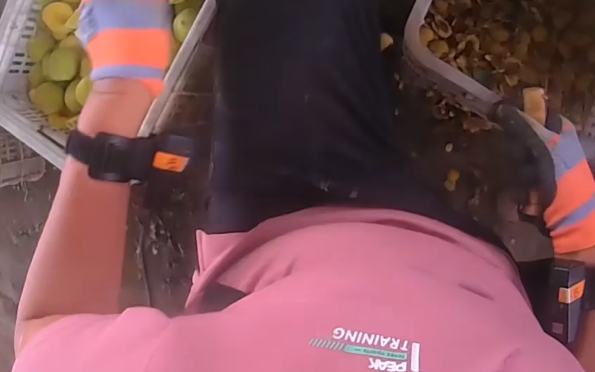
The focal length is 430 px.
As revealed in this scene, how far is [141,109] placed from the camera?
31.2 centimetres

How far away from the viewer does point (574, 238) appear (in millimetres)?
325

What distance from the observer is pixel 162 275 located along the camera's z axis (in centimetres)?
91.1

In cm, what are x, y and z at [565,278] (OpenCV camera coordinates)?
(22.5, 7.0, 29.7)

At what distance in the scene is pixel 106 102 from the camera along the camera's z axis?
295 millimetres

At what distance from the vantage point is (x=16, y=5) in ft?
1.919

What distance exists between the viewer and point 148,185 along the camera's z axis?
35.60 inches

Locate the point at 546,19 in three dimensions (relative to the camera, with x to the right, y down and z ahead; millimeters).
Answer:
(426, -277, 587)

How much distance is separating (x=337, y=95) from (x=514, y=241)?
0.676 metres

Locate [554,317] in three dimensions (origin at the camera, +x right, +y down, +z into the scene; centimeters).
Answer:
(22.9, 10.7, 31.0)

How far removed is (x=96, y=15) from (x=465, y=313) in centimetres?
32.5

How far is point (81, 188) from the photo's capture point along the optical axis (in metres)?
0.298

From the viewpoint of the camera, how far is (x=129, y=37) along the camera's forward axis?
0.288m

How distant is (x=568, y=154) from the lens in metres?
0.324
